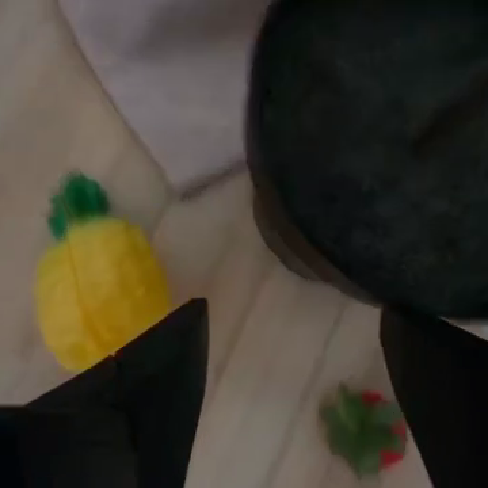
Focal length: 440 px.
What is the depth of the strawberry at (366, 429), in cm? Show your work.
True size ≈ 3.9 cm
Edges: (330, 393), (398, 461)
Apparent size = √((398 − 330)² + (461 − 393)²) = 96 px
Depth = focal length × true size ÷ apparent size = 440 × 3.9 ÷ 96 = 17.9 cm
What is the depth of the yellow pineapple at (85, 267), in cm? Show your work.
True size ≈ 4.4 cm
Edges: (36, 302), (140, 229)
Apparent size = √((140 − 36)² + (302 − 229)²) = 127 px
Depth = focal length × true size ÷ apparent size = 440 × 4.4 ÷ 127 = 15.2 cm
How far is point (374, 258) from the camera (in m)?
0.12
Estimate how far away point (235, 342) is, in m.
0.19
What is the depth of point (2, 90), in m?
0.19
